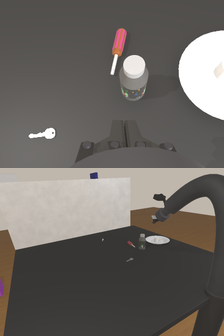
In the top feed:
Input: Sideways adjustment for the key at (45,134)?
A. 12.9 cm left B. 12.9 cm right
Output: A
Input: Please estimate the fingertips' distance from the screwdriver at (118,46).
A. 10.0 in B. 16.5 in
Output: A
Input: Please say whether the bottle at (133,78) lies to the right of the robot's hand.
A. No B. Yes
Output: B
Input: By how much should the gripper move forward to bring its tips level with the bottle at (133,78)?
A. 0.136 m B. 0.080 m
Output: A
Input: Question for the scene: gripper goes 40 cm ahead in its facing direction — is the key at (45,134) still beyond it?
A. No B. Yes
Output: A
